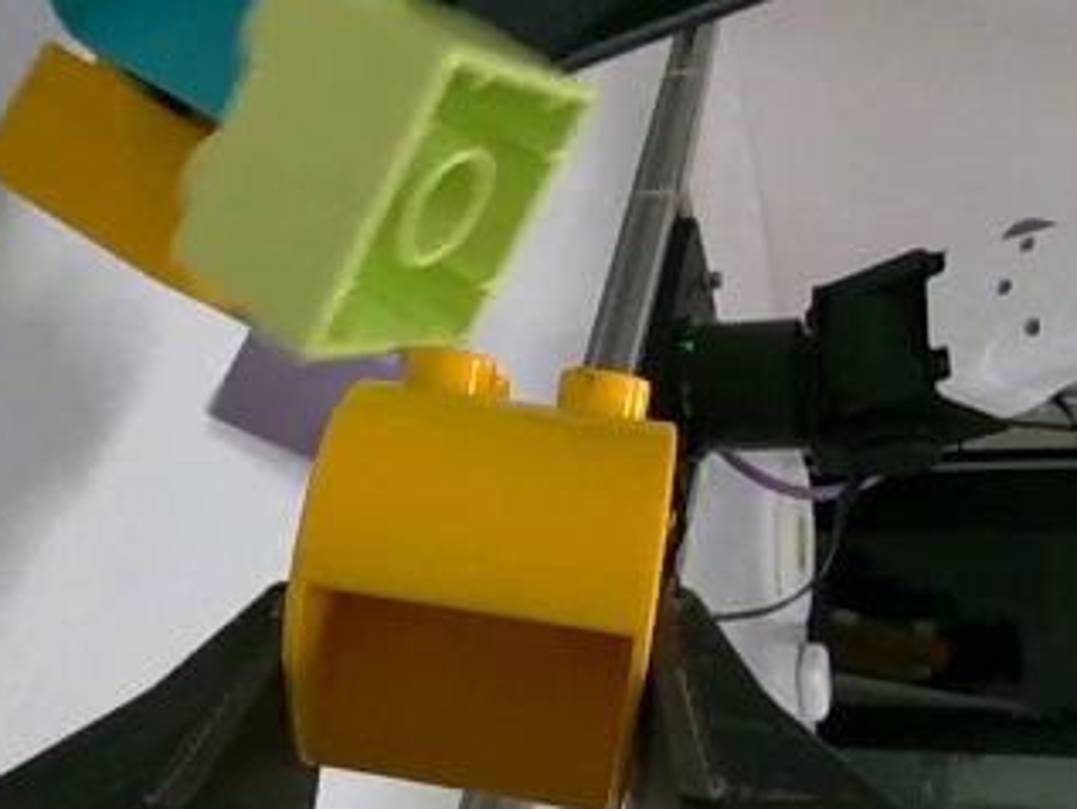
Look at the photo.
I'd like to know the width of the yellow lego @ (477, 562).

About 3.2 cm across.

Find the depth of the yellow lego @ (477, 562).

11.6 cm from the camera.

